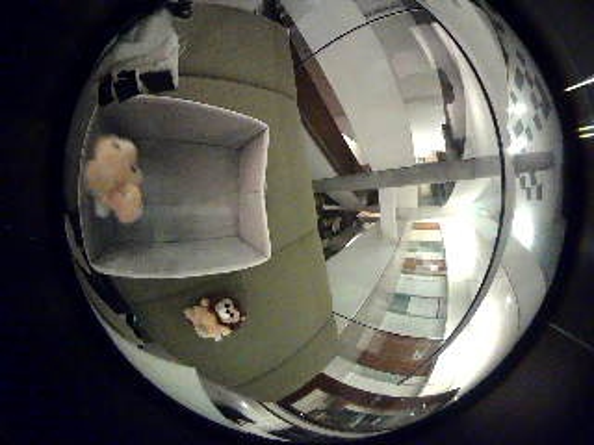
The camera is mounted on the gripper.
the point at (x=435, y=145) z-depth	173 inches.
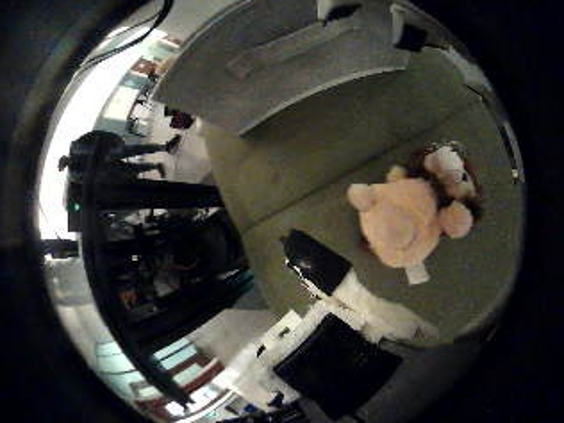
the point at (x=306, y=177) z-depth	7 inches.
